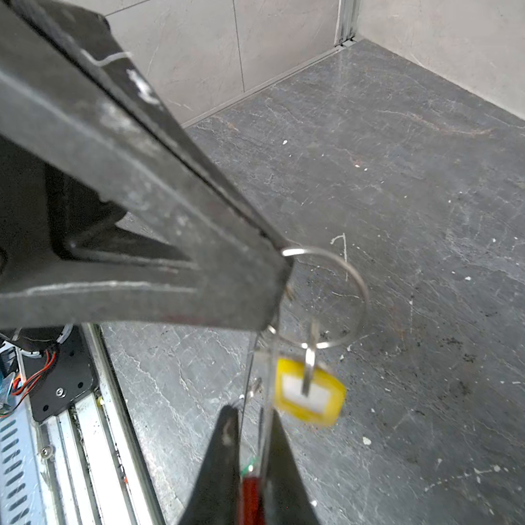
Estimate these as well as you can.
Query: In 3D, how far are the fingertips from the red sleeve at x=252, y=499 in cm? Just the number.
Result: 3.1
